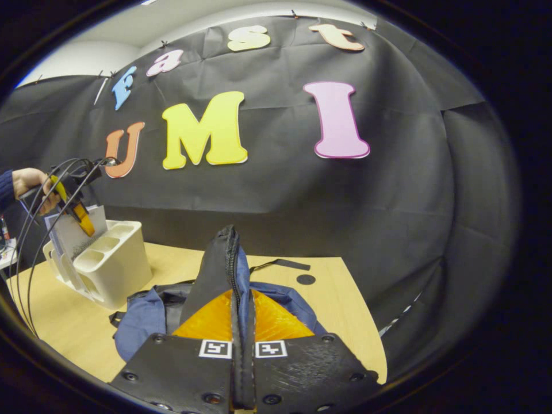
What's the distance from my viewpoint to the point at (203, 154)? Tell me briefly.
Approximately 61.0 cm.
Find the distance between the point at (157, 186) and the camera. Tell me briefly.
Maybe 65.6 cm.
With the point at (182, 330) as zero, what's the depth of the point at (319, 167)? Tell me briefly.
Roughly 46.4 cm.
